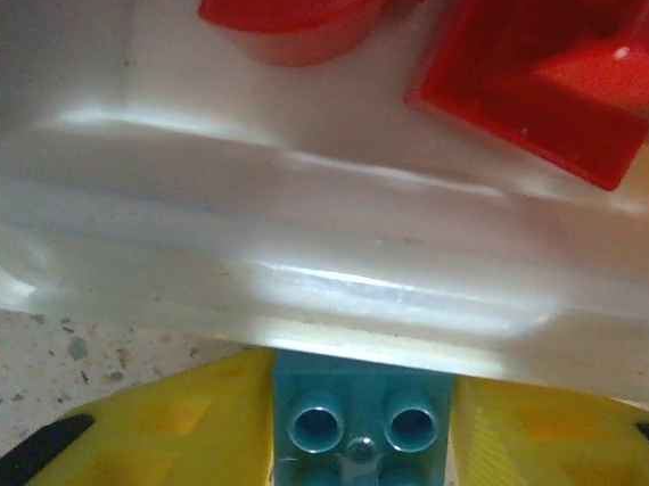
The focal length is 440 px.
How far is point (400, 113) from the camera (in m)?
0.08
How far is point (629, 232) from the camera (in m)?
0.09
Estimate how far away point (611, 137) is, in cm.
6.3
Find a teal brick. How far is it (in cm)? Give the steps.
Position in the image: (362, 423)
Edges: (274, 418), (449, 418)
Size in pixels = 449 - 274 = 175 px
Actual size ≈ 3.1 cm
Depth = focal length · actual size / size in pixels = 440 · 3.1 / 175 = 7.8 cm
